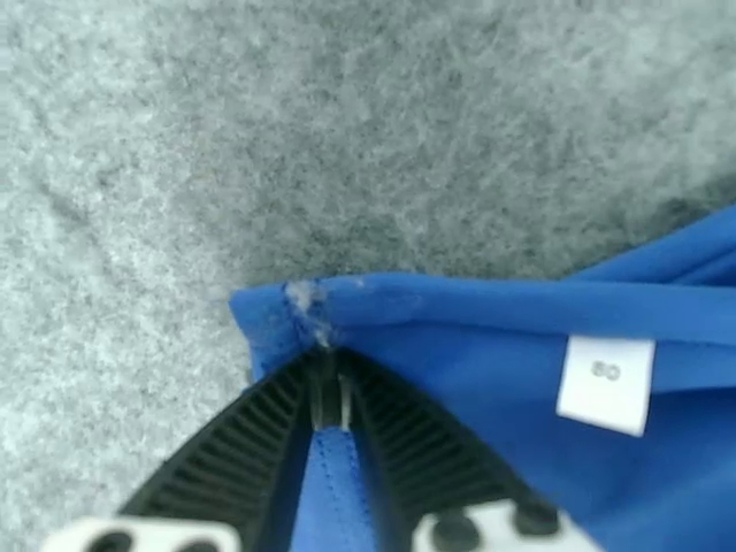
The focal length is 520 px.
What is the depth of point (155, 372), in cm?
12.6
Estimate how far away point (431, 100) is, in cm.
10.5
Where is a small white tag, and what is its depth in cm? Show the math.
Location: (606, 373)
Opposite edges: (599, 425), (614, 338)
Span in the image = √((614 - 599)² + (425 - 338)²) = 88 px
Actual span ≈ 1.9 cm
Depth = focal length × actual span / span in the image = 520 × 1.9 / 88 = 11.2 cm
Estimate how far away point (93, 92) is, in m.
0.110
